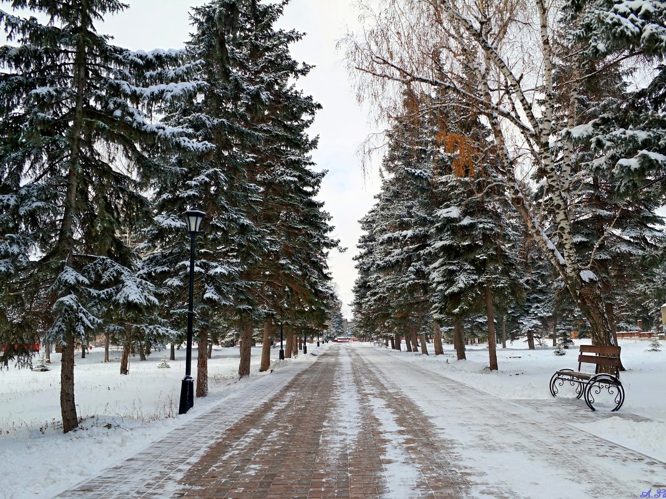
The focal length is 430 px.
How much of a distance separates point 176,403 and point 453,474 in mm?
11754

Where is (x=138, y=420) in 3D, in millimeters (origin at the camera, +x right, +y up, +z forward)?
(-4346, -3841, 9748)

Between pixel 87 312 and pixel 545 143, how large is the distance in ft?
35.7

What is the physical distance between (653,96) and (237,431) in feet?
35.3

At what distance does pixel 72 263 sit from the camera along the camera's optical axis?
30.6 feet

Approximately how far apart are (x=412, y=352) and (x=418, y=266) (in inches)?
707

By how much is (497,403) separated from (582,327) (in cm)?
4006

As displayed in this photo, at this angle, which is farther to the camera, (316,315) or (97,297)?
(316,315)

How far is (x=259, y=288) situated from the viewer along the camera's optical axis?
1861cm

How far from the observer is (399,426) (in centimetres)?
786

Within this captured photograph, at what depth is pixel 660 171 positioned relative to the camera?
8401 mm

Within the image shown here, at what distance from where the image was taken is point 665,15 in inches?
311

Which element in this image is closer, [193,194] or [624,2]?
[624,2]

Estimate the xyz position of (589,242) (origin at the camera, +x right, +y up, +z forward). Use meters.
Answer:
(11.19, 0.28, 18.66)

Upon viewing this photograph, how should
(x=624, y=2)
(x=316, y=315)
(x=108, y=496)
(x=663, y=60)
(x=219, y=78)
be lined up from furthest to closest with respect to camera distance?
1. (x=316, y=315)
2. (x=219, y=78)
3. (x=663, y=60)
4. (x=624, y=2)
5. (x=108, y=496)

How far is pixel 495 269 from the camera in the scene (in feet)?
61.3

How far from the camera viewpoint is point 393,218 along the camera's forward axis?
93.2 ft

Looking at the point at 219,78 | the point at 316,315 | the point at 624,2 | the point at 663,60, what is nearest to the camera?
the point at 624,2

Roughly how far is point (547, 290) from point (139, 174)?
40.4 meters

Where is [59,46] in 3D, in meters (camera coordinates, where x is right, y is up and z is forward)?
(-5.92, 4.40, 9.46)

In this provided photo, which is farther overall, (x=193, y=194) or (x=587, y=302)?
(x=193, y=194)

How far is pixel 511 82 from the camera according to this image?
10.3 m

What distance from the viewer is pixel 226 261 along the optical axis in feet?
50.1
